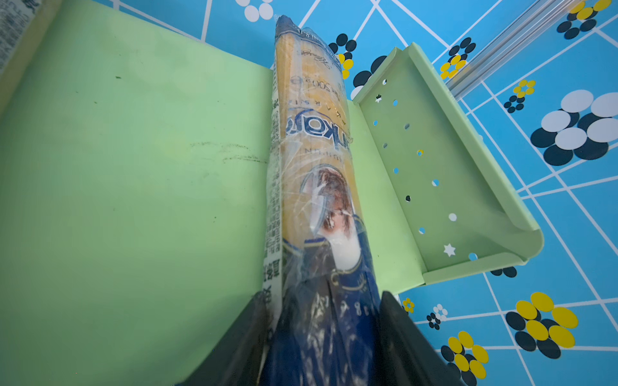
Tell me the distance from the viewpoint to point x=286, y=190. Tell me briefly.
Answer: Somewhere near 10.6 cm.
Judge whether point x=114, y=77 lies more than 20 cm away from the camera.
Answer: nope
Estimate the distance from the camera to point x=321, y=368. Tell me briefly.
Answer: 6.8 cm.
Of point x=322, y=63 and point x=117, y=259, which sits deeper in the scene? Tell me briefly.
Answer: Point x=322, y=63 sits farther back.
Are the camera and point x=459, y=347 less than 30 cm apart?
Answer: nope
Kindly provide the distance between point x=117, y=259 and point x=324, y=188. Tell me briefly.
Answer: That's roughly 8.9 cm.
